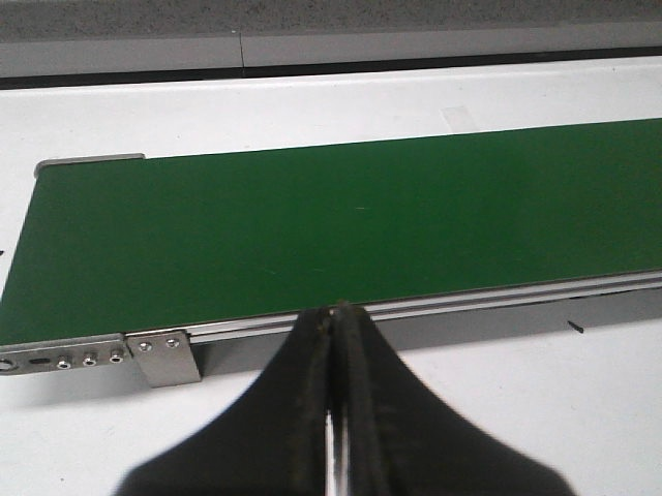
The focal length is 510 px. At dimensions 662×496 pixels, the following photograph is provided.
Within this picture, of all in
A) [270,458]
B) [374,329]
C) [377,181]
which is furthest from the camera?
[377,181]

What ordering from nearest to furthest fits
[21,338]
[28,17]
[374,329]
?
1. [374,329]
2. [21,338]
3. [28,17]

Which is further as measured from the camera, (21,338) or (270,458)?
(21,338)

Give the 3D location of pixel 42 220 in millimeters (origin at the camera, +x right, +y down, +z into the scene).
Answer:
(-197, -3, 348)

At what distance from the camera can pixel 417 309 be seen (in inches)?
12.79

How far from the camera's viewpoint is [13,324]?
0.971 feet

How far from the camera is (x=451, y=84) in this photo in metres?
0.587

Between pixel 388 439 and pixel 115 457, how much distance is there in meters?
0.310

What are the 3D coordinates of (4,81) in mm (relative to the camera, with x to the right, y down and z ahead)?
(-351, -155, 549)

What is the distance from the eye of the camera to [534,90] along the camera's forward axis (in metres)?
0.586

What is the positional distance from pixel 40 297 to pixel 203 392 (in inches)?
4.67

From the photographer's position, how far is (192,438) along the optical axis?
0.218ft

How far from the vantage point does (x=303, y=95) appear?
0.563 m

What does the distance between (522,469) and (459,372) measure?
317 millimetres

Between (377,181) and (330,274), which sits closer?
(330,274)

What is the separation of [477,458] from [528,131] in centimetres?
40.9

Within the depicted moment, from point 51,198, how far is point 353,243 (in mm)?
216

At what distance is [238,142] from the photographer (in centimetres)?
50.9

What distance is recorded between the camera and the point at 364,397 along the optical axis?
7.8 centimetres

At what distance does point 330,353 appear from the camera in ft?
0.342

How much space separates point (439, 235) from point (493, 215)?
1.83 inches

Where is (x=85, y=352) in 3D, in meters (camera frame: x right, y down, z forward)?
(-0.142, 0.073, 0.294)

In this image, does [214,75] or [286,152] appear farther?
[214,75]
